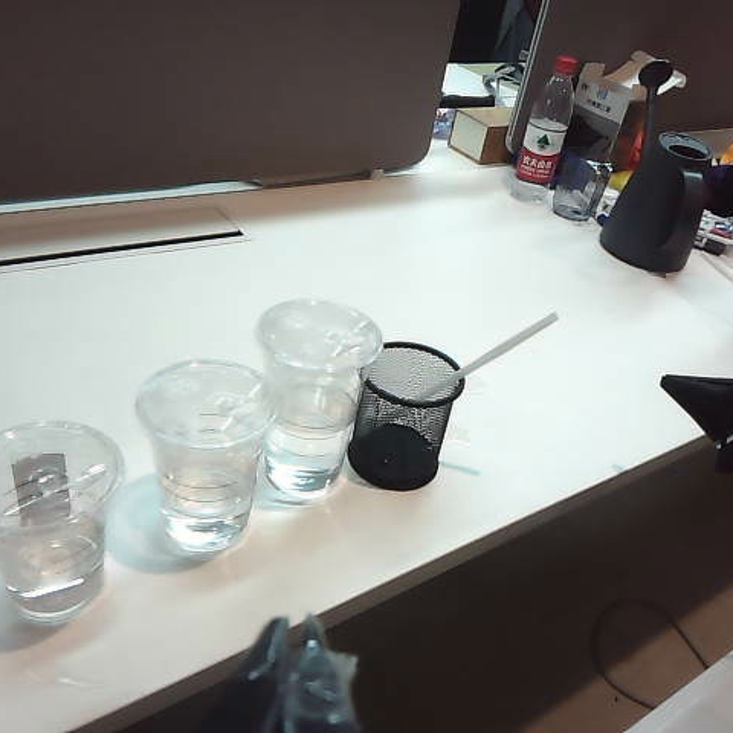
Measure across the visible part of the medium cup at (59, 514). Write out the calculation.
True span ≈ 12.3 cm
Endpoints: (6, 429), (102, 584)
Span in the image = sqrt((102 - 6)^2 + (584 - 429)^2) = 182 px
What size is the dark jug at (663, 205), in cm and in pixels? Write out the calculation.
True span ≈ 20.0 cm
Endpoints: (634, 264), (697, 139)
Span in the image = sqrt((697 - 634)^2 + (264 - 139)^2) = 140 px
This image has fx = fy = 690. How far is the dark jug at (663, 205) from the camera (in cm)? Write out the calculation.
Depth = focal length * true span / span in the image = 690 * 20.0 / 140 = 98.6 cm
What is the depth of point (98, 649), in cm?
44.9
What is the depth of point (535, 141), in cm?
118.2
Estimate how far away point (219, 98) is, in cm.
97.2
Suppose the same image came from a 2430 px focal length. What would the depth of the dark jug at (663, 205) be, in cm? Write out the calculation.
Depth = focal length * true span / span in the image = 2430 * 20.0 / 140 = 347.1 cm
